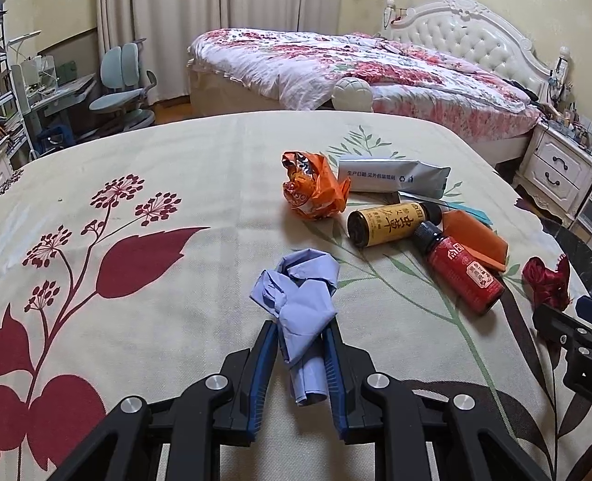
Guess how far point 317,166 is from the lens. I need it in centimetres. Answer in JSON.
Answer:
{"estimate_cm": 18.9}
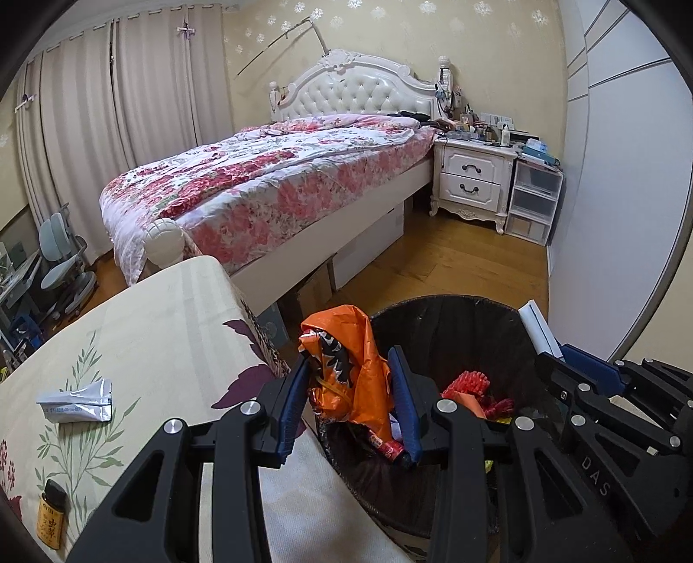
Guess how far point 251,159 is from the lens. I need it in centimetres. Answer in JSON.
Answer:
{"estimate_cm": 72.8}
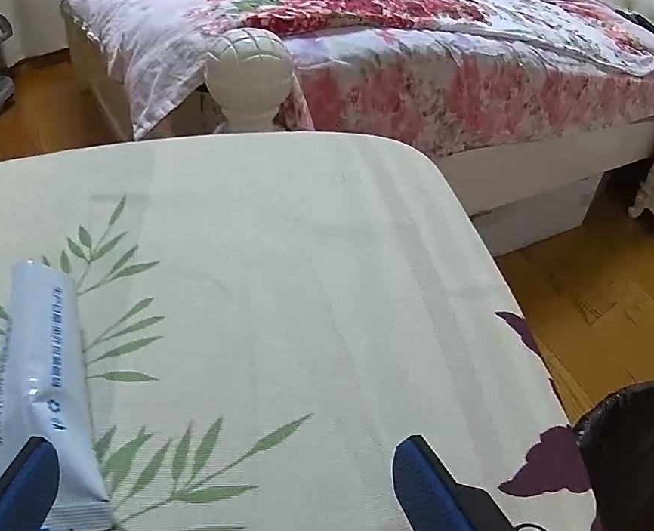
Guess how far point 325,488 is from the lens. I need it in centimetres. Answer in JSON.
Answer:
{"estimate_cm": 13.2}
